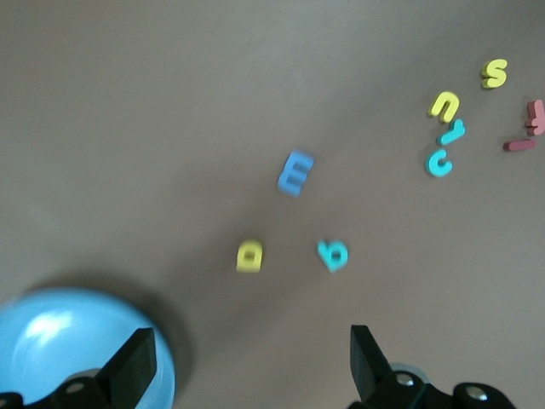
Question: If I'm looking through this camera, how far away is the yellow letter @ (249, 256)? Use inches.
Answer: 13.3 in.

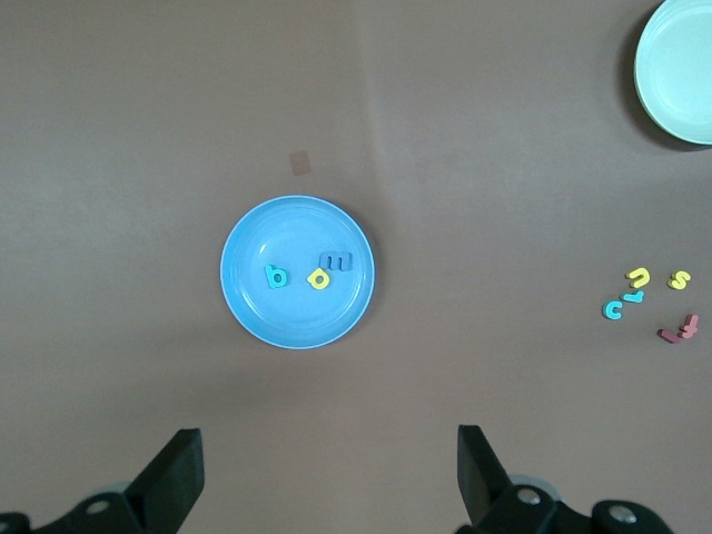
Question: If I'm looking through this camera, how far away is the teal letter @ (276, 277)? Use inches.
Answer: 22.4 in.

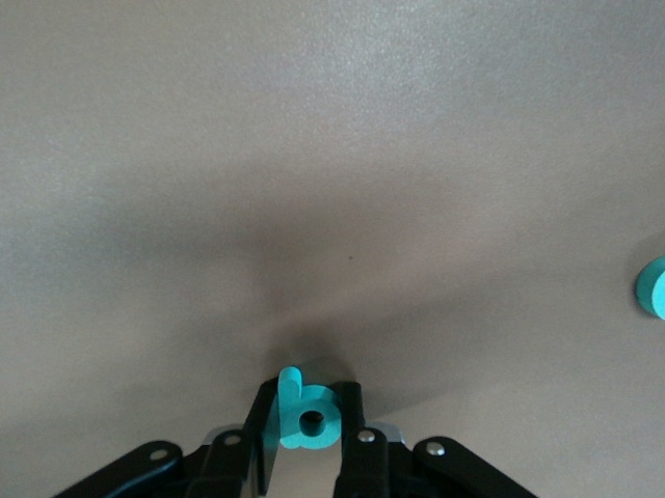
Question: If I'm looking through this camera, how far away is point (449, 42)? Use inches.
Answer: 4.8 in.

